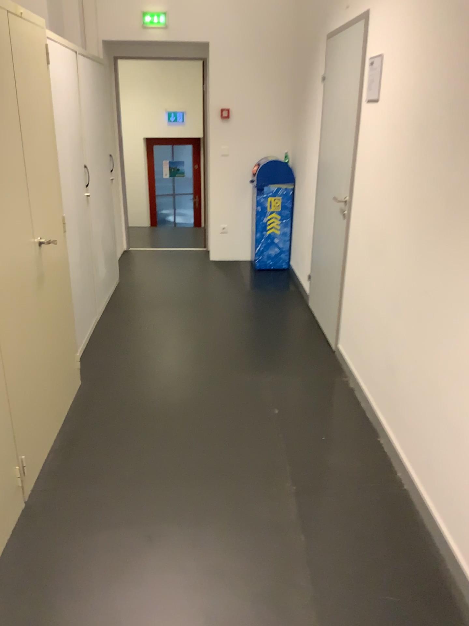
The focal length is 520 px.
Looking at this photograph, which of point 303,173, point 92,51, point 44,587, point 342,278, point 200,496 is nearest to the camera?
point 44,587

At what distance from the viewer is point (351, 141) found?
10.2 ft

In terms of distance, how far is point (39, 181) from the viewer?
2.28 m

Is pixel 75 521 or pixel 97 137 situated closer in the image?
pixel 75 521

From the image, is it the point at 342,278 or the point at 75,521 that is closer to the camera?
the point at 75,521

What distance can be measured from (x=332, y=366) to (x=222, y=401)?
804 millimetres

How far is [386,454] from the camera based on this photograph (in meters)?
2.46

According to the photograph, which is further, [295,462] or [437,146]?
[295,462]

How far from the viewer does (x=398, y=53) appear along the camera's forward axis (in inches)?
93.7

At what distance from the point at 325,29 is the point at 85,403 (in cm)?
328

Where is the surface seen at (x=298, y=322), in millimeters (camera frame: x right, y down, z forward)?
(493, 127, 4004)

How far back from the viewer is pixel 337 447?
99.1 inches

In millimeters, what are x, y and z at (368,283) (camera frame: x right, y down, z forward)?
(733, -122, 2836)

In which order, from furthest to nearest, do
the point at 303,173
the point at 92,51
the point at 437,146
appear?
the point at 303,173
the point at 92,51
the point at 437,146

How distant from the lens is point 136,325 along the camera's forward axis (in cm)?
392

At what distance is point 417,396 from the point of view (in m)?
2.17

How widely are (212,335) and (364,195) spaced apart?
147 centimetres

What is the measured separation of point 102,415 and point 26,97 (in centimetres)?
156

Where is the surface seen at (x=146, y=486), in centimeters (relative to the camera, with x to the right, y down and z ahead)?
(-37, 77, 223)

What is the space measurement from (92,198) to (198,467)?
2277 millimetres

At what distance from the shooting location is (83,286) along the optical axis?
3.23 metres

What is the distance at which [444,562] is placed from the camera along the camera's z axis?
1.86m

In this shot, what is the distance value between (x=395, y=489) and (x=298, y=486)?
0.42 m
